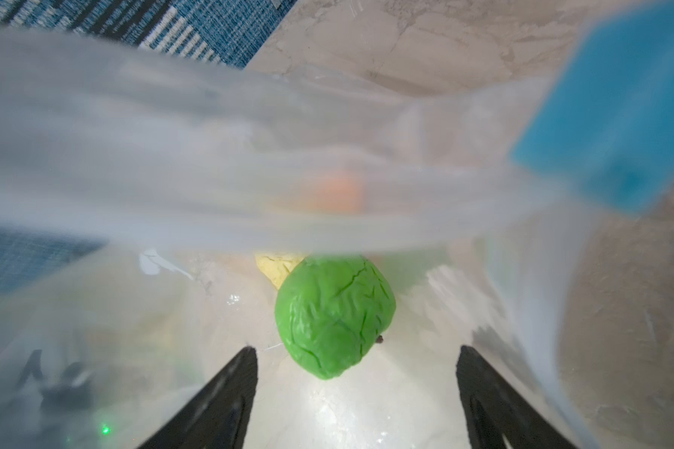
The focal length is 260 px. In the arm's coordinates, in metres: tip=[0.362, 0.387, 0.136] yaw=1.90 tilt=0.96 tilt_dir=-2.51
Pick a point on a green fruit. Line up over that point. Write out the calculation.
Green fruit: at (334, 315)
Spot straight below the gripper: (415, 354)
Gap right in the picture ≈ -0.022 m
Gap up in the picture ≈ 0.019 m
Picture right, in the arm's axes = (cos(yaw), sin(yaw)) = (cos(1.90), sin(1.90)) = (-0.323, 0.946)
Picture up, in the arm's axes = (-sin(yaw), cos(yaw)) = (-0.946, -0.323)
Move = gap right × picture right + gap up × picture up = -0.022 × (-0.323, 0.946) + 0.019 × (-0.946, -0.323) = (-0.011, -0.027) m
Target = tip + move = (0.362, 0.387) + (-0.011, -0.027) = (0.351, 0.360) m
Distance to move = √((-0.011)² + (-0.027)²) = 0.029 m
Lined up to begin with (within 0.02 m)? 0.029 ≥ 0.02, so no
